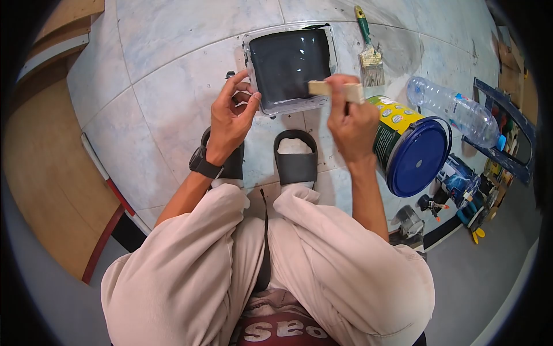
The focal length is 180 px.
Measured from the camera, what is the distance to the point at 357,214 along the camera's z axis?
12.28 inches

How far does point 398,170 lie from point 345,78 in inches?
7.99

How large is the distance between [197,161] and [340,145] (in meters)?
0.23

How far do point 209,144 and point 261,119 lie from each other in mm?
152

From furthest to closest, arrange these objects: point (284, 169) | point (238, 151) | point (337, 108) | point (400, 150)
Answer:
point (284, 169)
point (238, 151)
point (400, 150)
point (337, 108)

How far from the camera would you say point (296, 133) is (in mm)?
416

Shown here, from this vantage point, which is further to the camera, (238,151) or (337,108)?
(238,151)

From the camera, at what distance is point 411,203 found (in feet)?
2.15

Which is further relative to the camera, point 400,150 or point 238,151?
point 238,151

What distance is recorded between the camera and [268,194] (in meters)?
0.53

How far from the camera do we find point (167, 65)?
0.29 metres

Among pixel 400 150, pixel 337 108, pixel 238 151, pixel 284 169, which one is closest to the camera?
pixel 337 108

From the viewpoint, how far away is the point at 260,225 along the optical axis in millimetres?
400

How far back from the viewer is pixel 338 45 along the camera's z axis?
306 mm

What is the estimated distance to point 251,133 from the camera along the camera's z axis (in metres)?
0.41

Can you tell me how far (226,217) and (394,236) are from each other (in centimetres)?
89.3

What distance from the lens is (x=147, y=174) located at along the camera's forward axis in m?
0.45

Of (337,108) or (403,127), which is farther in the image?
(403,127)

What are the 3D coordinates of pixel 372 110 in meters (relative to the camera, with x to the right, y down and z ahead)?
(0.122, -0.076, 0.191)

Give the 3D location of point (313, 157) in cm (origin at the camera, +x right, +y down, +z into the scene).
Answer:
(9.2, -3.4, 42.5)

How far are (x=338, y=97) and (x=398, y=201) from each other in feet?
2.17

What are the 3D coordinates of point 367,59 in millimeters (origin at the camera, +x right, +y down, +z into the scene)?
(213, -257, 310)

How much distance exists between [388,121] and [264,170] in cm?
33.1
